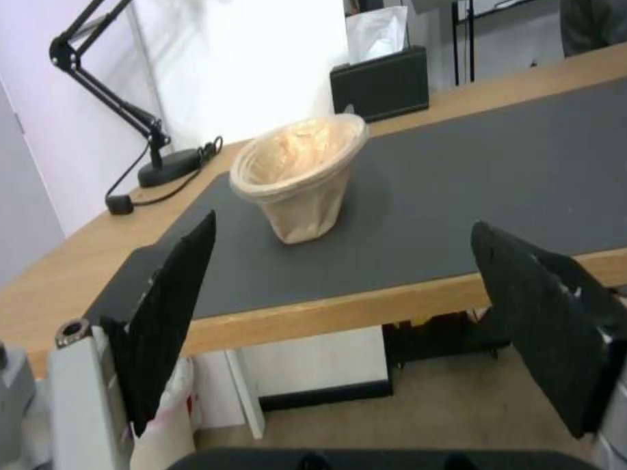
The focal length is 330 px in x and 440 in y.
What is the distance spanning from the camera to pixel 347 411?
46.09 inches

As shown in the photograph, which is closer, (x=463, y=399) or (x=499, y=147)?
(x=499, y=147)

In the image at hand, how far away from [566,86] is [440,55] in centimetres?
227.1

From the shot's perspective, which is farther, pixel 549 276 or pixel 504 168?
pixel 504 168

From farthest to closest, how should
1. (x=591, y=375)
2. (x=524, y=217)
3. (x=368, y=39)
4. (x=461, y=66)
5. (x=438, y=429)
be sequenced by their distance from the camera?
(x=461, y=66), (x=438, y=429), (x=368, y=39), (x=524, y=217), (x=591, y=375)

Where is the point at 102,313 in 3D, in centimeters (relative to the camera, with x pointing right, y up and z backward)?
(-5.3, -1.5, -8.3)

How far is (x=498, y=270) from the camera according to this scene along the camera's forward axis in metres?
0.106

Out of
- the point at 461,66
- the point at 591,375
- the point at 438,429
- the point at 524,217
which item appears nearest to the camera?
the point at 591,375

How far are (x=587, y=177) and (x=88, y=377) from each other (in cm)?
41.4

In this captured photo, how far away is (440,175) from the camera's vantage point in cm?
41.1

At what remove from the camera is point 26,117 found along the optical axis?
0.922 metres

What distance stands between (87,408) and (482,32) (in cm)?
306.8

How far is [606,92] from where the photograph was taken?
0.504 meters

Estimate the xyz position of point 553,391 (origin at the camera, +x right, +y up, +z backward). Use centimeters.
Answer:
(6.3, -3.1, -8.6)

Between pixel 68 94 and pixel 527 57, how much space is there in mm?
2967

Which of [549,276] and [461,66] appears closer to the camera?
[549,276]

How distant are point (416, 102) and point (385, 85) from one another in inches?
2.69

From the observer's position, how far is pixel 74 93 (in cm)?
88.8

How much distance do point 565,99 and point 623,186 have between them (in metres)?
0.284

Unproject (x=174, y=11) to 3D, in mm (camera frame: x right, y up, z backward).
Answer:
(-347, 418, -825)

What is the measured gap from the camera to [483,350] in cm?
118.9

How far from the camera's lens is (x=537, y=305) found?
89 millimetres

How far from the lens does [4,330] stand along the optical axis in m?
0.368
